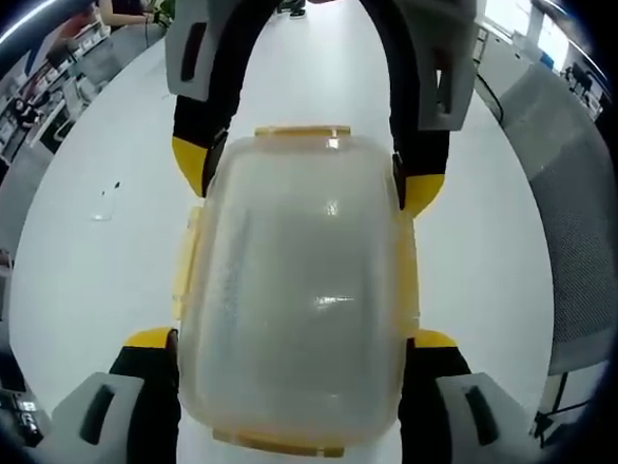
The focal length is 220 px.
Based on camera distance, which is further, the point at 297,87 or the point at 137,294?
the point at 297,87

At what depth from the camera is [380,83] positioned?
269mm

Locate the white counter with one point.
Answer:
[97, 256]

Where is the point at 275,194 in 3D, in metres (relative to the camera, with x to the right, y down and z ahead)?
(-0.025, -0.028, 0.165)

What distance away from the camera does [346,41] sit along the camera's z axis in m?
0.346

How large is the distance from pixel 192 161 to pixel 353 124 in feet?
0.635

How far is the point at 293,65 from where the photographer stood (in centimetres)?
30.0

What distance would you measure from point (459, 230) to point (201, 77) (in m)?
0.226

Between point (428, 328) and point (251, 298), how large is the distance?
0.138 metres

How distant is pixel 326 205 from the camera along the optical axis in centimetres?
16.1

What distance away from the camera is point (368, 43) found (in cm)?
34.1

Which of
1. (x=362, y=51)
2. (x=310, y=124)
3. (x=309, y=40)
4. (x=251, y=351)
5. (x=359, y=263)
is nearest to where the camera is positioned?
(x=251, y=351)

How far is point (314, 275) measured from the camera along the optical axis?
5.62 inches

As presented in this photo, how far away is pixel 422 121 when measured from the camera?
0.074 metres

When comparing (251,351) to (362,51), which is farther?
(362,51)

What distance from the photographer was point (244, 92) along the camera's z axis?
10.82 inches

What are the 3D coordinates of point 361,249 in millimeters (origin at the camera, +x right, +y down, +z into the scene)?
(35, 12, 148)

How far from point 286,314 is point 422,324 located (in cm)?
10.8
